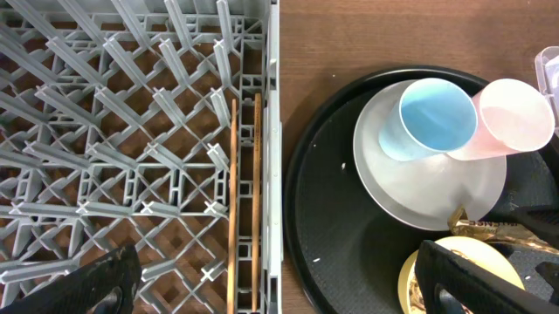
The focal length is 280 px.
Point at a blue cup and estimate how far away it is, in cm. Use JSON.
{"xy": [430, 126], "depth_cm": 30.8}
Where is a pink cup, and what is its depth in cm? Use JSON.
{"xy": [513, 108], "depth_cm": 28.1}
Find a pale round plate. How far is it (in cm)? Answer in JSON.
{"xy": [420, 188], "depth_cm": 34.3}
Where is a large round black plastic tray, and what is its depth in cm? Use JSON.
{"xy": [350, 244], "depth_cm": 32.4}
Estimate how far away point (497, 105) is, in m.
0.28
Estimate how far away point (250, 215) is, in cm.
31.7
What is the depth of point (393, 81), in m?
0.37
